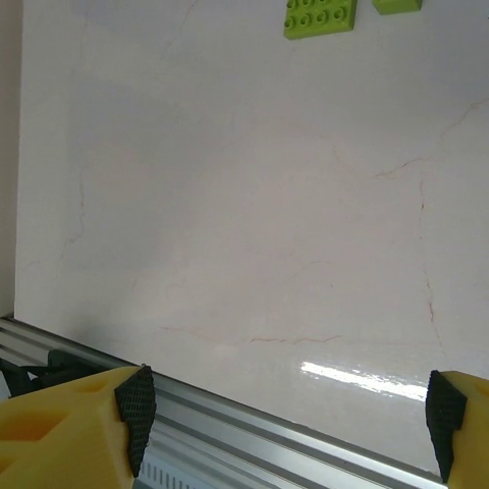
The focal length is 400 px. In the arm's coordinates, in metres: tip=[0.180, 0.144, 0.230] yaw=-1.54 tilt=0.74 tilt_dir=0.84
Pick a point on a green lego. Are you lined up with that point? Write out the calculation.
Green lego: pixel (311, 17)
Going straight down, the gripper lands at: (463, 299)
Offset right in the image ~ -0.115 m
Offset up in the image ~ 0.229 m
Image right, in the arm's axes = (cos(yaw), sin(yaw)) = (cos(-1.54), sin(-1.54)) = (0.031, -1.000)
Image up, in the arm's axes = (-sin(yaw), cos(yaw)) = (1.000, 0.031)
Move = offset right * image right + offset up * image up = -0.115 * (0.031, -1.000) + 0.229 * (1.000, 0.031) = (0.225, 0.122) m
New position = tip + move = (0.180, 0.144) + (0.225, 0.122) = (0.405, 0.266) m
Length of the move = sqrt(0.225**2 + 0.122**2) = 0.256 m
Lined up (within 0.02 m)? 0.256 >= 0.02, so no
